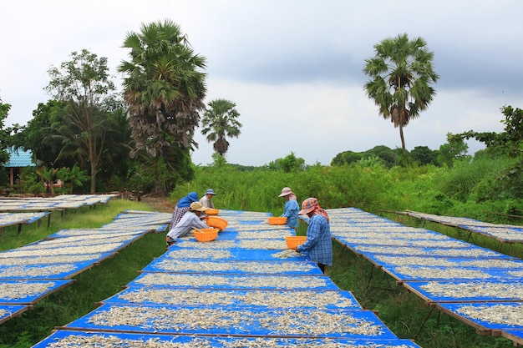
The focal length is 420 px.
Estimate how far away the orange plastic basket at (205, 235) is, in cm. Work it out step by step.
Opposite edges: (193, 234), (218, 232)
True size: about 31.9 cm
Size in the image = sqrt((218 - 193)^2 + (234 - 232)^2) = 25 px
Depth = focal length * true size / size in the image = 420 * 31.9 / 25 = 535.9 cm
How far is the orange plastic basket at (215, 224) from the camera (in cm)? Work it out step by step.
Opposite edges: (205, 217), (226, 227)
True size: about 34.3 cm
Size in the image = sqrt((226 - 205)^2 + (227 - 217)^2) = 23 px
Depth = focal length * true size / size in the image = 420 * 34.3 / 23 = 626.3 cm
